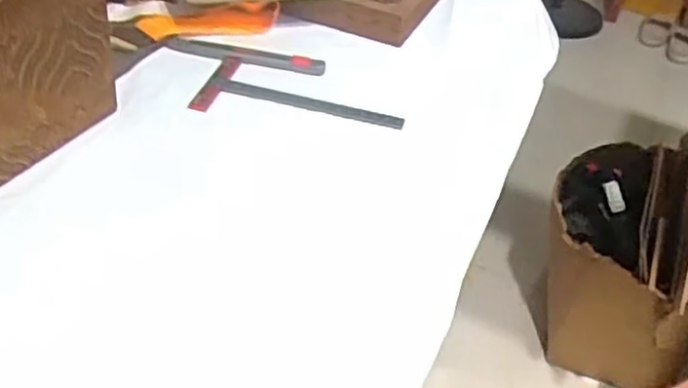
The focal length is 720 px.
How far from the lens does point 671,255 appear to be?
1.162 meters

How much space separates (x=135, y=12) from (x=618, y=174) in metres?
1.026

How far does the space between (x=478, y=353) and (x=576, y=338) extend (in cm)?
17.7

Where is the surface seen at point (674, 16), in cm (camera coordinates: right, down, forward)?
(114.9, -61.8, 250.9)

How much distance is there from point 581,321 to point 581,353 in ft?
0.256

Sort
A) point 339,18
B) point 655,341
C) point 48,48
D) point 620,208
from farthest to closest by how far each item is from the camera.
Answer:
point 620,208 > point 655,341 > point 339,18 > point 48,48

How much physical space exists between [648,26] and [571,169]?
4.714ft

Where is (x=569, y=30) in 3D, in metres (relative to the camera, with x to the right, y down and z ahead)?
(0.827, -0.598, 2.647)

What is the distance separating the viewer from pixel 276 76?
63.3cm

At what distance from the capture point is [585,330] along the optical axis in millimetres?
1262

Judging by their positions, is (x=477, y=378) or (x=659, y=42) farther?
(x=659, y=42)

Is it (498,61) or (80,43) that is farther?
(498,61)

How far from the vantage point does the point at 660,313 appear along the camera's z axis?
1170 mm

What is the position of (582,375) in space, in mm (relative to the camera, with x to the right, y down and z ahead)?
(434, 331, 1314)

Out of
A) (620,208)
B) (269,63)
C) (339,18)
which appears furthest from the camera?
(620,208)

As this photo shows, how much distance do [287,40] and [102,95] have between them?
0.754 feet

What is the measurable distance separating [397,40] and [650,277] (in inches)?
26.62

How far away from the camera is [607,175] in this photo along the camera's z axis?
1.429 metres

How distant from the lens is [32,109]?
19.40 inches

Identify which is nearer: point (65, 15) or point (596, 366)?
point (65, 15)

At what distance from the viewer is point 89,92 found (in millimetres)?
532

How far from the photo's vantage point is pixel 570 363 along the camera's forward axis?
131.9 centimetres

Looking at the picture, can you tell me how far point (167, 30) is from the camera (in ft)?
2.205
